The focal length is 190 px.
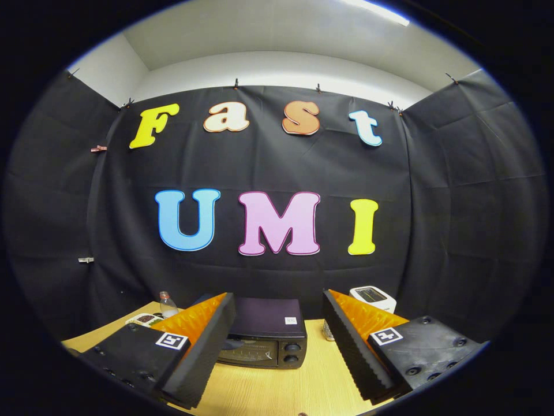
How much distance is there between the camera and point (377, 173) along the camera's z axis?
0.913m

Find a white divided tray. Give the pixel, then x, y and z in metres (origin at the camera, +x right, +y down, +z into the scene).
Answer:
[143,319], at (-0.565, 0.523, 0.500)

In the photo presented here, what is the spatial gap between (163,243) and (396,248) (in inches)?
46.61

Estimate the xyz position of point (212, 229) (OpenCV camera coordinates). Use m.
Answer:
(-0.283, 0.104, 0.793)

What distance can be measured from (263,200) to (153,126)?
834 mm

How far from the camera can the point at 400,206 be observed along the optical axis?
2.917 ft

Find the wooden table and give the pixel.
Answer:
(273,390)

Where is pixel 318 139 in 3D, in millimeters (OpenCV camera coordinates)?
(220, -417, 926)

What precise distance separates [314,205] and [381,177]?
439 mm

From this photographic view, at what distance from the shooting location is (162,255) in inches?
29.85

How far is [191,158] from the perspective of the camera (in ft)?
2.725

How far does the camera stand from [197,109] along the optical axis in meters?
0.881

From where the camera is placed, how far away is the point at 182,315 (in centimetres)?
9.2

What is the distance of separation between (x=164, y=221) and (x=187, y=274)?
30.0 cm

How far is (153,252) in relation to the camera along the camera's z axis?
29.62 inches

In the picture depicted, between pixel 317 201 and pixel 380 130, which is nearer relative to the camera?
pixel 317 201

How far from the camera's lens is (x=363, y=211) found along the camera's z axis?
2.840 ft

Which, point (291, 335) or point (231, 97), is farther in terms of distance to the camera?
point (231, 97)

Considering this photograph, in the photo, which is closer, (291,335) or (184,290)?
(291,335)

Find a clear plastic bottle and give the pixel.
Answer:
[167,304]
